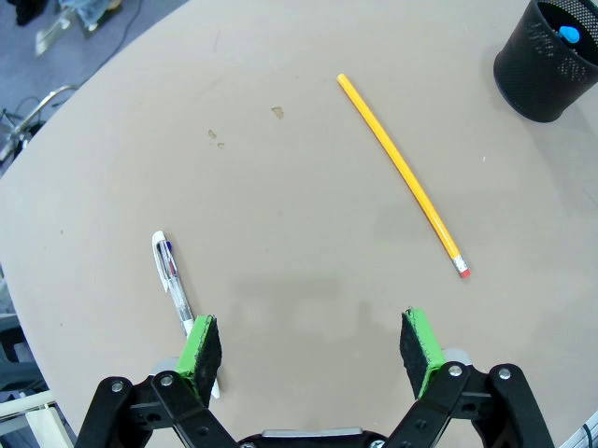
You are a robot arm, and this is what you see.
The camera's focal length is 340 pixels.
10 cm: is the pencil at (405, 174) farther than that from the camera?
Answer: yes
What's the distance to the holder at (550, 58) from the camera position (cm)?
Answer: 16.2 cm
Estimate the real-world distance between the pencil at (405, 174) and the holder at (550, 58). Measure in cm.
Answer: 14.2 cm
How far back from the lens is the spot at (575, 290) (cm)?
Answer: 21.3 cm
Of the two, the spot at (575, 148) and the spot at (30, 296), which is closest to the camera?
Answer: the spot at (575, 148)
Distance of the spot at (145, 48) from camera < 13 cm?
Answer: no
